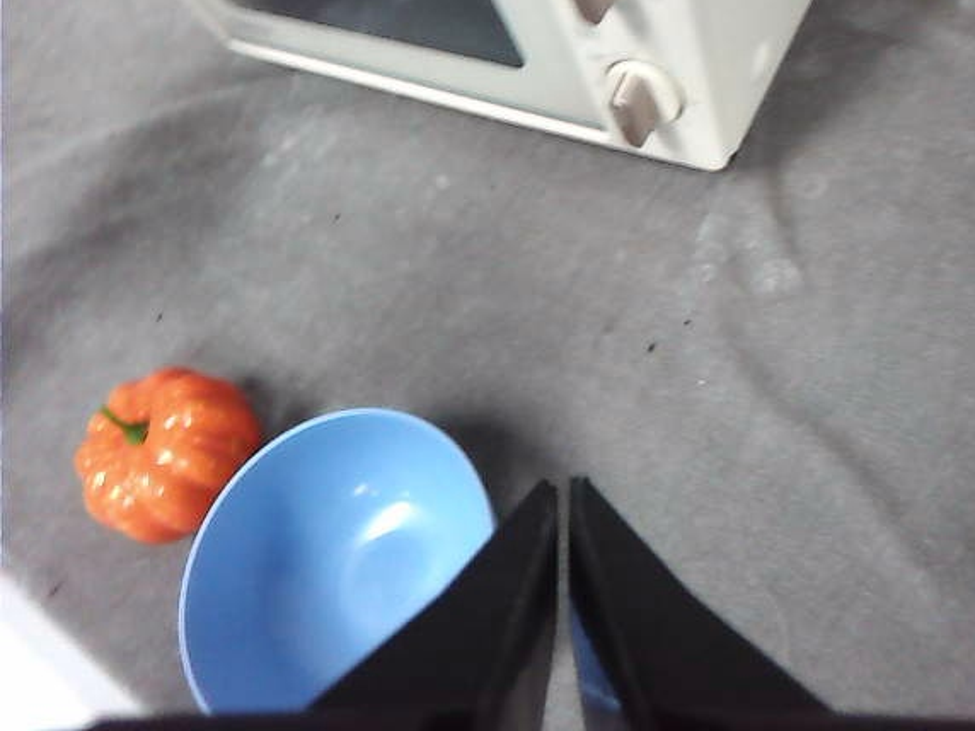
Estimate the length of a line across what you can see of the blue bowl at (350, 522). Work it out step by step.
Physical span ~ 13.1 cm
Edge pixels: (183, 661), (449, 440)
Span in pixels = sqrt((449 - 183)**2 + (661 - 440)**2) = 346 px
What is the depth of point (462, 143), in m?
0.460
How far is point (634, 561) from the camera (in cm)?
9.3
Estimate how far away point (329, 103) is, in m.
0.509
